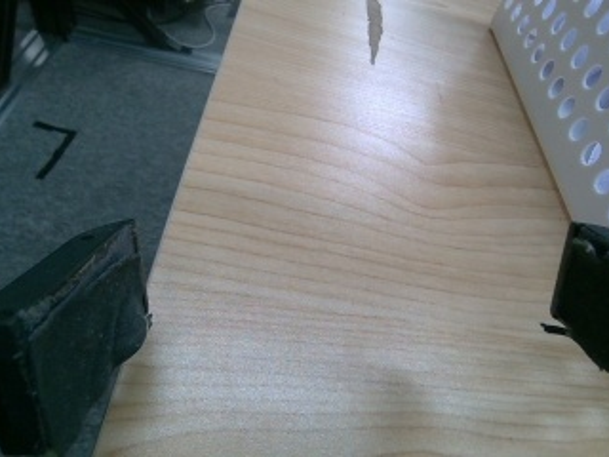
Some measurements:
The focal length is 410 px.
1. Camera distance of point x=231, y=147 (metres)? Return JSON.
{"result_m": 0.151}
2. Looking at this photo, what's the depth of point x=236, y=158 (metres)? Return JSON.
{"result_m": 0.148}
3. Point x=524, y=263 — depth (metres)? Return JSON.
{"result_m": 0.149}
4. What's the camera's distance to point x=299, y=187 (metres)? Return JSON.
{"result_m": 0.147}
